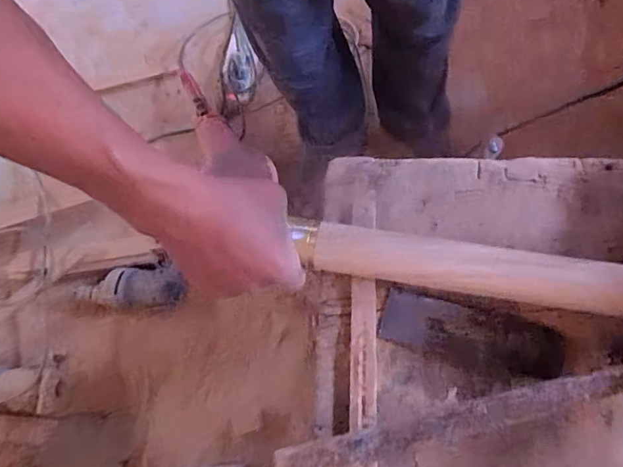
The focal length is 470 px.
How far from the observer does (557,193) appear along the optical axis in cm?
42.5

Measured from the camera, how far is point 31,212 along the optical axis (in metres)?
1.301

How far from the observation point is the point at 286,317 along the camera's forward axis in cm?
111.2

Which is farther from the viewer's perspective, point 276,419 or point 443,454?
point 276,419

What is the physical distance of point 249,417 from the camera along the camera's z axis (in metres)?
1.079

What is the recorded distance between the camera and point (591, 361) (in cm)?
38.8

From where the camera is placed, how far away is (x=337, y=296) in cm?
42.8

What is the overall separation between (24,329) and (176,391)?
396mm

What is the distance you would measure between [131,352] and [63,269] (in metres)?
0.239

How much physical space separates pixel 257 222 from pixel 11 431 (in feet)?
3.519

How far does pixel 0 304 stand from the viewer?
122.5 centimetres

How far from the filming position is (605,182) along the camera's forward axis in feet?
1.388

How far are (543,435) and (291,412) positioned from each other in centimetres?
73.7

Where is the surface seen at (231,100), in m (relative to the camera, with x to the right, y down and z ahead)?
(-0.198, -0.343, 1.235)

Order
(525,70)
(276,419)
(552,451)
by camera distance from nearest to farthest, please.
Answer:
1. (552,451)
2. (276,419)
3. (525,70)

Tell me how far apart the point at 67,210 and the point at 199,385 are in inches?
20.05

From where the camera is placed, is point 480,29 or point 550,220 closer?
point 550,220

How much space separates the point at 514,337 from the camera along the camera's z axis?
39.9cm

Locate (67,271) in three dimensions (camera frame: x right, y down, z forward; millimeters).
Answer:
(-530, 80, 1140)

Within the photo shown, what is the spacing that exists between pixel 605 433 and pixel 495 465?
0.096 m

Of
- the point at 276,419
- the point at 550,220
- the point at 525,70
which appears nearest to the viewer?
the point at 550,220

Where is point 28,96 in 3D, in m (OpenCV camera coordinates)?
(-0.160, -0.079, 0.292)

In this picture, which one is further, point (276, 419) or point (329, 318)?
point (276, 419)
